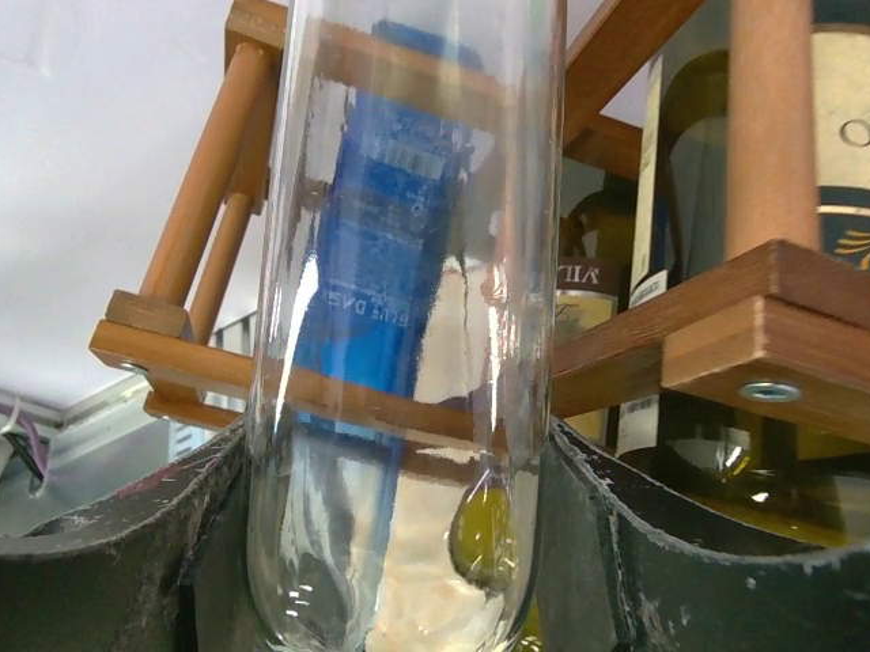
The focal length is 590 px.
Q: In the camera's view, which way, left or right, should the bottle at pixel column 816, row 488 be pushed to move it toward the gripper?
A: Left
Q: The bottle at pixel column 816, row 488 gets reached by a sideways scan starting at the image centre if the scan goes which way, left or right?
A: Right
